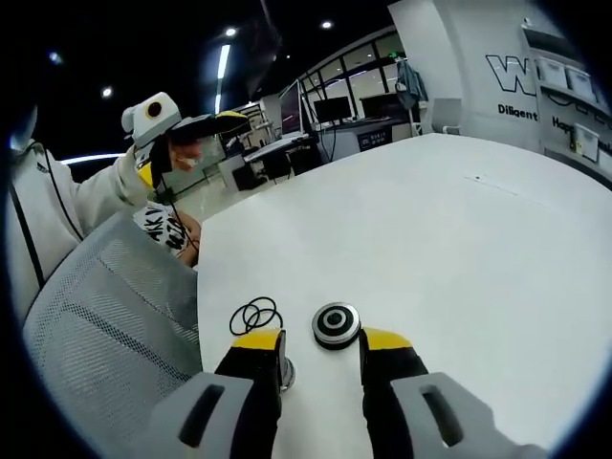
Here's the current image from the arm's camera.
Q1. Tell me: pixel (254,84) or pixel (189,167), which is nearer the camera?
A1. In this photo, of pixel (254,84) and pixel (189,167), the one closer to the camera is pixel (189,167).

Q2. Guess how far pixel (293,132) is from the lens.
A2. The camera is separated from pixel (293,132) by 797 mm.

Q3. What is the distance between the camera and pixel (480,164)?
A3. Pixel (480,164) sits 394 mm from the camera.

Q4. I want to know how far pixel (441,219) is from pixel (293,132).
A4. The distance separating pixel (441,219) and pixel (293,132) is roughly 738 mm.

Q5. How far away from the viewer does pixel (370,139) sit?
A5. Pixel (370,139) sits 2016 mm from the camera.

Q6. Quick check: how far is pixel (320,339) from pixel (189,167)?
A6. In the real scene, pixel (320,339) and pixel (189,167) are separated by 320 mm, point to point.

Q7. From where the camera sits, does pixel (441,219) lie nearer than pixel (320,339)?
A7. No

